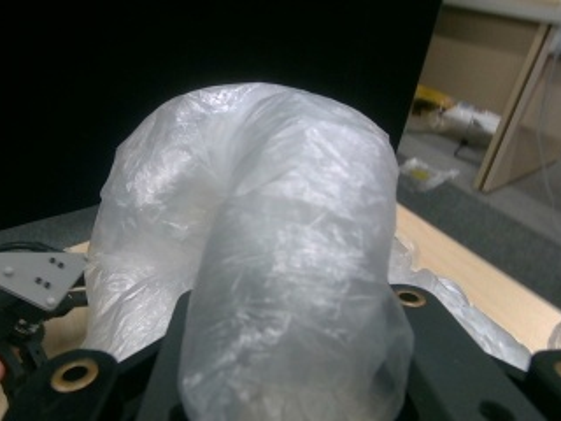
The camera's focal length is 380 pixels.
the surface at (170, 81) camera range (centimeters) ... 101.2
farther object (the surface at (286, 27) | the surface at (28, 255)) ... surface at (286, 27)
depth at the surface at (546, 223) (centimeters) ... 153.6
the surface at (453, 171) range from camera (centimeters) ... 180.9
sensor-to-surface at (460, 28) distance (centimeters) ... 155.7
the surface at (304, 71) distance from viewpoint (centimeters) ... 118.1
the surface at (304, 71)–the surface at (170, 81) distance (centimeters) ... 41.3
